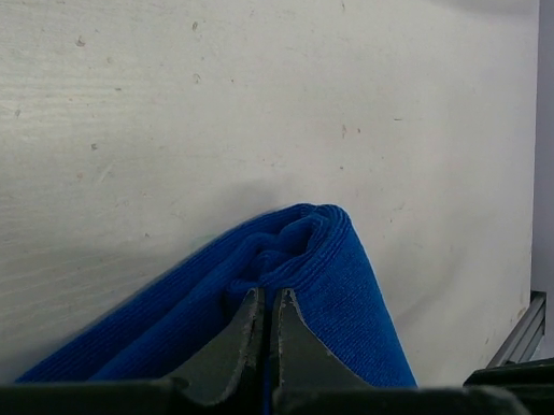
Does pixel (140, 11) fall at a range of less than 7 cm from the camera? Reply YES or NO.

NO

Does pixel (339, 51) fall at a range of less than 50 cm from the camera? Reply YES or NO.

YES

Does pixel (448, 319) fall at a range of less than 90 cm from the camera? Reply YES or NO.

YES

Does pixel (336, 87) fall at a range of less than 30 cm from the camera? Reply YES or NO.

YES

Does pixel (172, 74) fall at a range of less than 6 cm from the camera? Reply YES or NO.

NO

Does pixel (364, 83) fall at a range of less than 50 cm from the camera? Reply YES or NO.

YES

